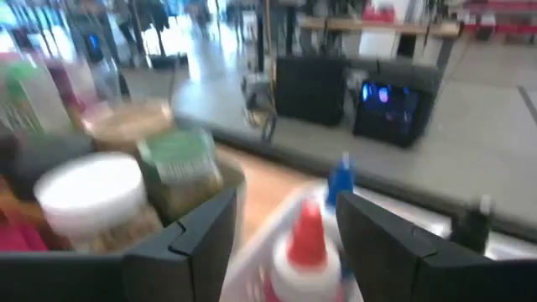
Input: what's the side-to-side gap from the fingers to the white-lidded jar @ x=92, y=201
Measure in millimeters.
Output: 86 millimeters to the left
Input: pointing at the red-tipped bottle @ x=305, y=243: required horizontal and vertical move
Measure in millimeters.
Output: 4 millimeters to the right and 11 millimeters down
Input: How far is the green-lidded jar @ x=176, y=164 from the end of the gripper fingers (millimeters)?
Output: 74 millimeters
Input: Quick sanity check: is the blue-capped bottle @ x=341, y=178 closer than 10 millimeters to the end effector tips? Return a boolean.
Output: false
Input: vertical distance from gripper axis to the white-lidded jar @ x=92, y=201 (gripper frame) (millimeters)?
Output: 6 millimeters down
